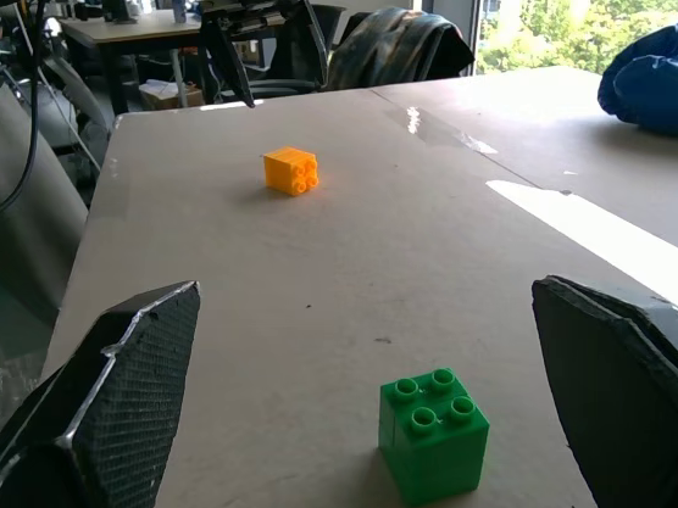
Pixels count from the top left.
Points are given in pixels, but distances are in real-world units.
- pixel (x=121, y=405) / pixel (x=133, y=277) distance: 11.3 in
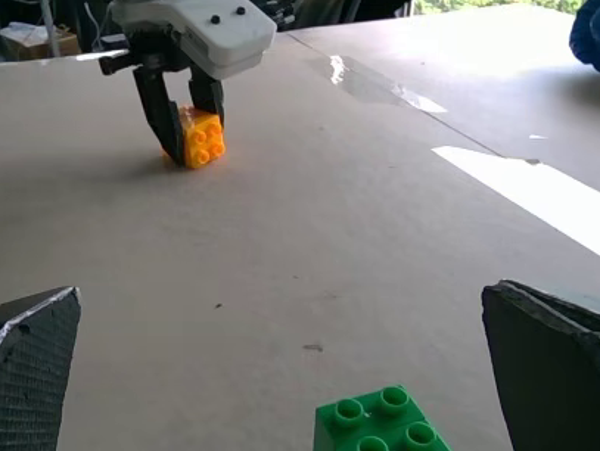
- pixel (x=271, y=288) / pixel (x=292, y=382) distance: 2.6 in
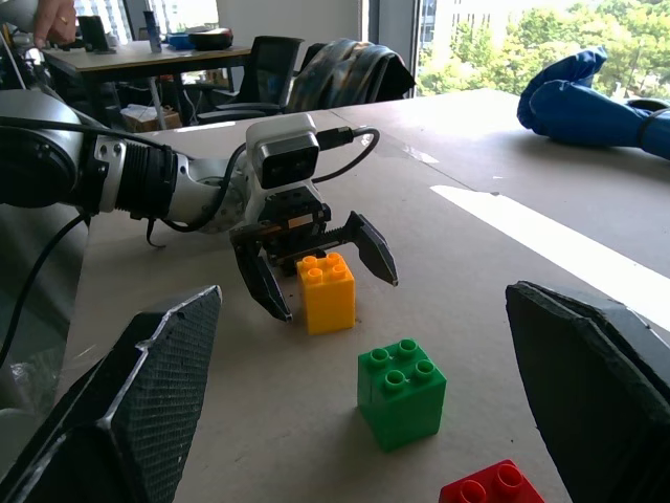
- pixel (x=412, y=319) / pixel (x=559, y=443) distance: 8.0 in
